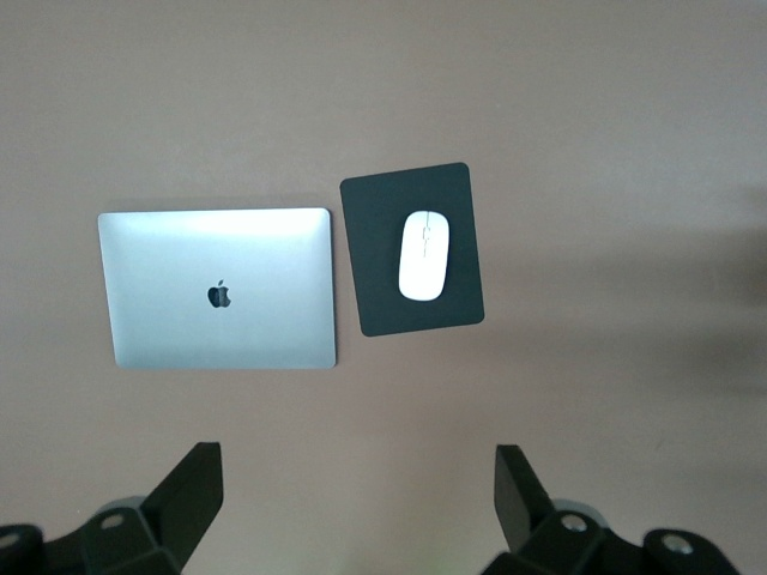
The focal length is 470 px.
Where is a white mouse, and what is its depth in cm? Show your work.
Location: (427, 228)
Edge pixels: (419, 300), (428, 211)
Size in pixels = √((428 - 419)² + (300 - 211)²) = 89 px
Actual size ≈ 11.1 cm
Distance = focal length × actual size / size in pixels = 470 × 11.1 / 89 = 58.6 cm
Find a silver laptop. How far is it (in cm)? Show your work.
Location: (222, 288)
Edge pixels: (107, 293), (332, 287)
Size in pixels = √((332 - 107)² + (293 - 287)²) = 225 px
Actual size ≈ 30.4 cm
Distance = focal length × actual size / size in pixels = 470 × 30.4 / 225 = 63.5 cm
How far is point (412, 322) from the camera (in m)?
0.618
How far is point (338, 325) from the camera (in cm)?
62.2
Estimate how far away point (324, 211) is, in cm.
58.7
